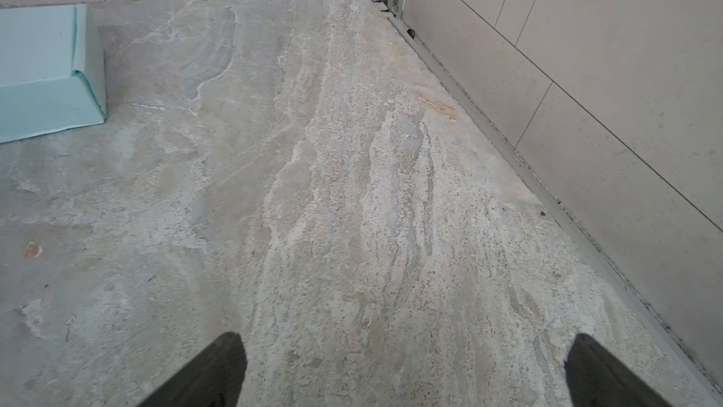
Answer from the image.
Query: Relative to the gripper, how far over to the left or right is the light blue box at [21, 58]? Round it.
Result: Left by 0.27 m
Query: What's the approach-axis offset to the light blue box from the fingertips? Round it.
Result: 0.19 m
